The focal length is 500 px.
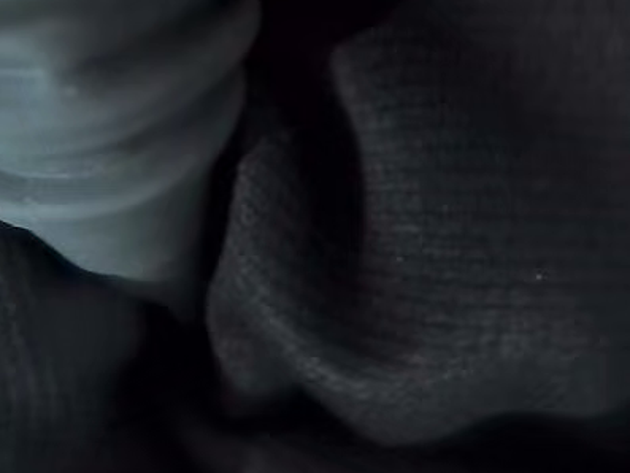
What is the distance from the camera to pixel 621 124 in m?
0.059

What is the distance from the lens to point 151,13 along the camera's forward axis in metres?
0.047

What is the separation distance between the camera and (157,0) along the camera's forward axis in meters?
0.046

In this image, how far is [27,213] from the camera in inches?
2.23

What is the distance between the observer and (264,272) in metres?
0.062

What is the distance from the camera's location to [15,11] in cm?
4.1

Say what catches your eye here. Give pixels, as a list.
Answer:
- black garment (529, 246)
